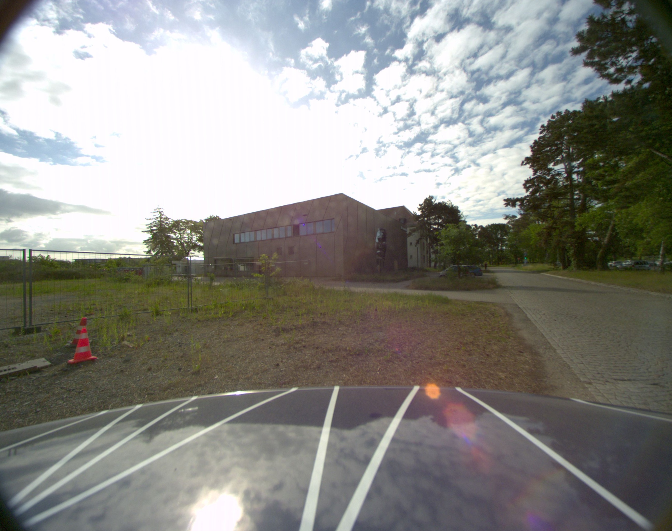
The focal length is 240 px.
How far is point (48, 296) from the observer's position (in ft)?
50.5

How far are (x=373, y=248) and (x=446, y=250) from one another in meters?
17.2

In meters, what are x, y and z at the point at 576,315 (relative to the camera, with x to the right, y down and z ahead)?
(7.24, 1.51, 7.06)

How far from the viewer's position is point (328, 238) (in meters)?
29.1

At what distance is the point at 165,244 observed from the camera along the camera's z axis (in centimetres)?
7482

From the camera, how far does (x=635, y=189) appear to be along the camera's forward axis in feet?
36.2

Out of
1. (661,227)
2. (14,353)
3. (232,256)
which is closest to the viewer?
(14,353)

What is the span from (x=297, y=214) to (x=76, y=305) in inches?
919

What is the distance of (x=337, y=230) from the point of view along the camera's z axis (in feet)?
93.1

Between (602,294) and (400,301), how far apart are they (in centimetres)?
990

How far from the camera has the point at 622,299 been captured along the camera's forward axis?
31.1 ft

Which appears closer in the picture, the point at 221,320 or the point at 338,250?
the point at 221,320

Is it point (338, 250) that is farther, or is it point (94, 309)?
point (338, 250)

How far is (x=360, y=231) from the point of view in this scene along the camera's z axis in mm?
31703

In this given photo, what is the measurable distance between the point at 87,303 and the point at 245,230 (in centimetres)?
2670

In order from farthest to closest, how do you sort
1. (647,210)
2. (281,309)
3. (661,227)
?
(661,227)
(647,210)
(281,309)

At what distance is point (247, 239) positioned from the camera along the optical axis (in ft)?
129

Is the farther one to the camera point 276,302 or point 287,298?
point 287,298

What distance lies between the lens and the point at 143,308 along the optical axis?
920cm

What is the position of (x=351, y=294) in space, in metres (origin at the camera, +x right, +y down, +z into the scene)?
(0.78, 1.52, 12.26)

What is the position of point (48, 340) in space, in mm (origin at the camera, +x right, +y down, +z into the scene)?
(-6200, 1602, 5108)

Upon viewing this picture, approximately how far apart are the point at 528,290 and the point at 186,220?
88.2 meters

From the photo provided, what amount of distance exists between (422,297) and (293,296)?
6389 millimetres
